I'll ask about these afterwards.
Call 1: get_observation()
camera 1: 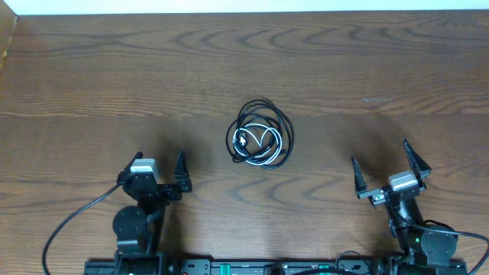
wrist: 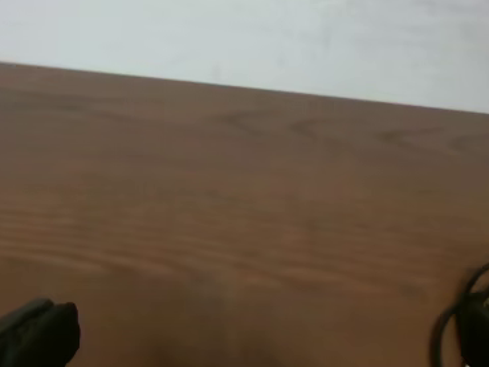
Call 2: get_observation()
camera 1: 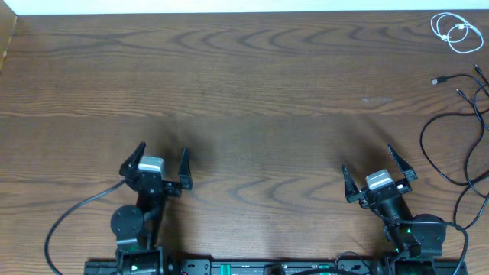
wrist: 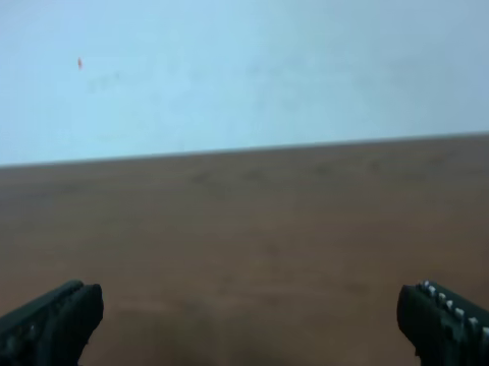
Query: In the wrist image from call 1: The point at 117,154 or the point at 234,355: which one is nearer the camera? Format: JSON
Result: {"estimate": "point at 234,355"}
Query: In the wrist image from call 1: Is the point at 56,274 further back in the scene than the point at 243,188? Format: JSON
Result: {"estimate": false}
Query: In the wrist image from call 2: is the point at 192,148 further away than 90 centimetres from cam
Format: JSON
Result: {"estimate": false}
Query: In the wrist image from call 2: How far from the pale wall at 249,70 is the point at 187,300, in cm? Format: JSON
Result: {"estimate_cm": 38.5}
